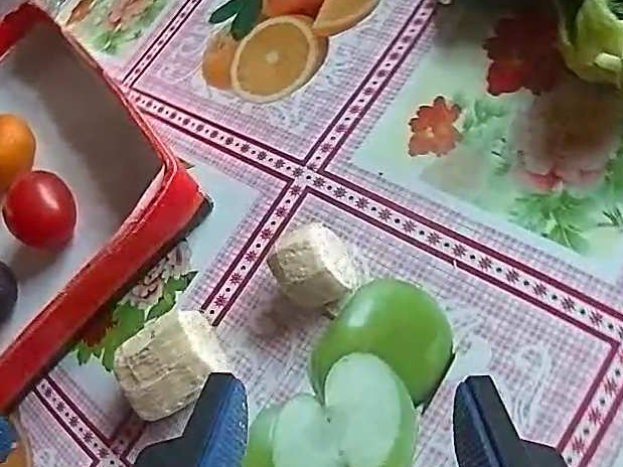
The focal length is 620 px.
Question: If the green fruit at 394,321 drifted to the right in the image and the orange at 277,57 didn't move, would the two get closer horizontally?
Answer: no

Question: Seen from the camera, does reaching the green fruit at 394,321 from its right put the hand between the orange at 277,57 and the green fruit at 394,321?
Answer: no

Question: Panning which way, right or left, would be a mistake if you want the red tray at 19,348 centred in the shot?
Answer: right

